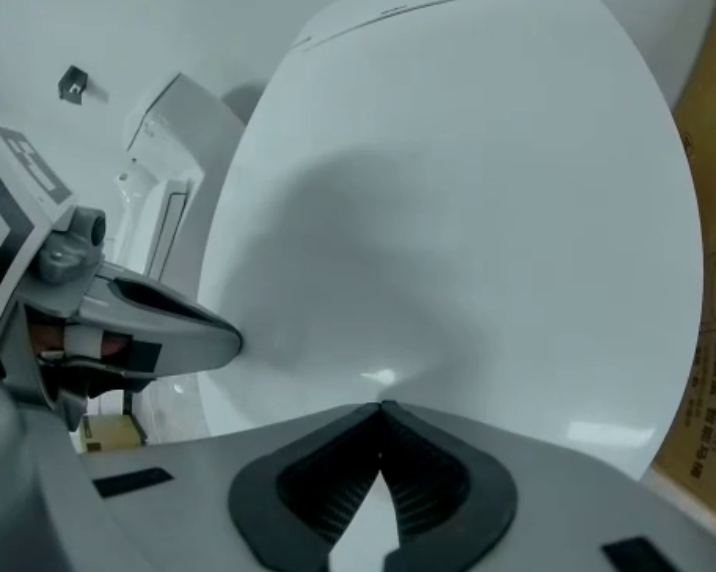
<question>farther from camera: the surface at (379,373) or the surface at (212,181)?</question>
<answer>the surface at (212,181)</answer>
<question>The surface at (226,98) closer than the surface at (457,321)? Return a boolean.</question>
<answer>false</answer>
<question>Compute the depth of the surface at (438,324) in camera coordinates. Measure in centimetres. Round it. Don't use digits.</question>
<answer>eleven centimetres</answer>
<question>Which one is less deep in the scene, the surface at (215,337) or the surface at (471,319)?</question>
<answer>the surface at (471,319)</answer>
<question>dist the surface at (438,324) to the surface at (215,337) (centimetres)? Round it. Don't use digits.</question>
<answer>thirteen centimetres</answer>
